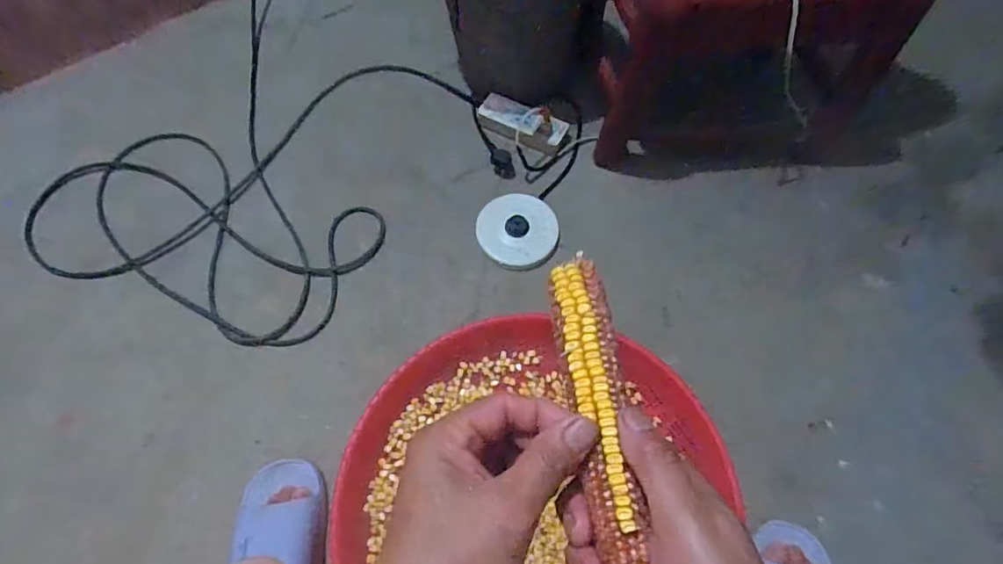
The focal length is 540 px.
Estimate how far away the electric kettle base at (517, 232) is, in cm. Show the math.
Edges: (474, 232), (559, 232)
Actual span ≈ 12.8 cm
Apparent span = 559 − 474 = 85 px
Depth = focal length × actual span ÷ apparent span = 540 × 12.8 ÷ 85 = 81.3 cm
